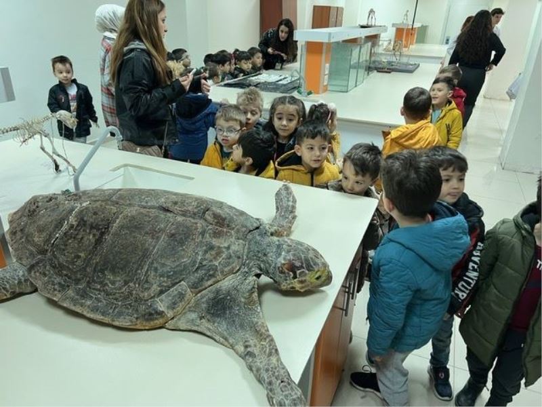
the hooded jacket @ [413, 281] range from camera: 1.57 m
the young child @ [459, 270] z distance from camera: 1.76 m
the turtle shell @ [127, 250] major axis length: 0.66 m
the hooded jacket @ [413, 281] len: 0.50 m
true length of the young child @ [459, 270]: 0.86 m
